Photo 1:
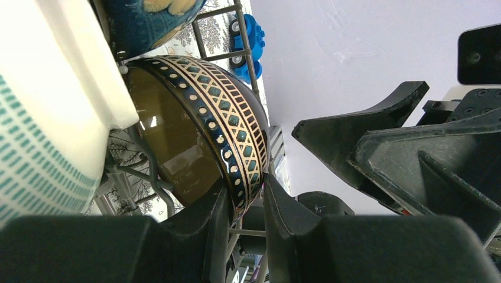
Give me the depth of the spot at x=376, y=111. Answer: 18.6 centimetres
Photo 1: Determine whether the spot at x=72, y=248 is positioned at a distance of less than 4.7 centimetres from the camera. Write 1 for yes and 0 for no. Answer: 1
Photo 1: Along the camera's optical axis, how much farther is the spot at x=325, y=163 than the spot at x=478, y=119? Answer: 6.5 centimetres
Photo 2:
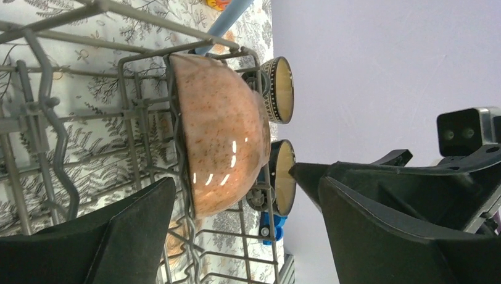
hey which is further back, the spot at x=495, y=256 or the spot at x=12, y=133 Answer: The spot at x=12, y=133
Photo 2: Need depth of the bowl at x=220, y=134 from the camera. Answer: 16.0 centimetres
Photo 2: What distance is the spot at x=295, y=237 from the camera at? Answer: 71.1 centimetres
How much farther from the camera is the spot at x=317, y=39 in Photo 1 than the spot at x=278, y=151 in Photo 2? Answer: 13.1 centimetres
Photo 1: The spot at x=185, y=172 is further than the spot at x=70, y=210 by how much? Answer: 10.8 centimetres
